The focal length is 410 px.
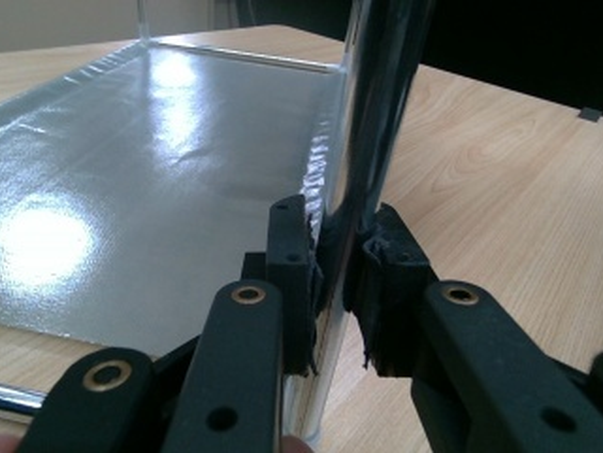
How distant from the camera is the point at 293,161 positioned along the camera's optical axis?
0.310 meters

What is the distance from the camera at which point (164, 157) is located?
0.292m

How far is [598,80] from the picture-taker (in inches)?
31.75

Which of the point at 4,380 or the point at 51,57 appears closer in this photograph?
the point at 4,380

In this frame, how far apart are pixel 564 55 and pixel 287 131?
2.461 feet

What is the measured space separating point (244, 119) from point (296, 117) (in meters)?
0.050

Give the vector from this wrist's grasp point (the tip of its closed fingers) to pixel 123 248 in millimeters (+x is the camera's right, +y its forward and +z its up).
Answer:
(-99, 96, -4)

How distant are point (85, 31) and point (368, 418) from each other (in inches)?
69.99

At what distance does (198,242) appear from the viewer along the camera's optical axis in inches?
8.69

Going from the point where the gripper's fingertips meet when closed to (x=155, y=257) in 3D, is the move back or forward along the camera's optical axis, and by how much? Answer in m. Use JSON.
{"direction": "forward", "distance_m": 0.093}

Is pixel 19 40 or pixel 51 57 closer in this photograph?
pixel 51 57

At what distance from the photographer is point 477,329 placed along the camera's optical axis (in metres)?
0.066

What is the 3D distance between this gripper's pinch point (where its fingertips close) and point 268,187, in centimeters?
16.8

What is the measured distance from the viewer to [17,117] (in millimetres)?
315

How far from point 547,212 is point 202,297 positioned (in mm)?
247

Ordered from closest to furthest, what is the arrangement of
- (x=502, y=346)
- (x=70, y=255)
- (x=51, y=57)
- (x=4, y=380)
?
(x=502, y=346) → (x=4, y=380) → (x=70, y=255) → (x=51, y=57)

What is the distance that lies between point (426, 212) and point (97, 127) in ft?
0.847

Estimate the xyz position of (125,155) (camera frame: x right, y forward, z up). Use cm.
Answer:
(-12.6, 28.7, 5.0)

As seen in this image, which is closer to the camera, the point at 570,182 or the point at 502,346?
the point at 502,346

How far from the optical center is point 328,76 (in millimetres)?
503

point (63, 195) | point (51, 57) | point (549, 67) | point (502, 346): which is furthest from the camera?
point (549, 67)

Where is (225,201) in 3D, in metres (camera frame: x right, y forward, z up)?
(-0.048, 0.257, 0.016)

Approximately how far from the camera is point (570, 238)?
269 mm

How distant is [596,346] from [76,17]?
1.789 meters

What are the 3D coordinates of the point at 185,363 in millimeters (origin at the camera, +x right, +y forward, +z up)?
(-20, 71, -24)

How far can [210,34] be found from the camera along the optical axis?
619 millimetres

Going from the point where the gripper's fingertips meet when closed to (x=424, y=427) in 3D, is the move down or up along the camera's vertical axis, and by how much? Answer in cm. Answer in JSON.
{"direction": "down", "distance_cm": 3.0}
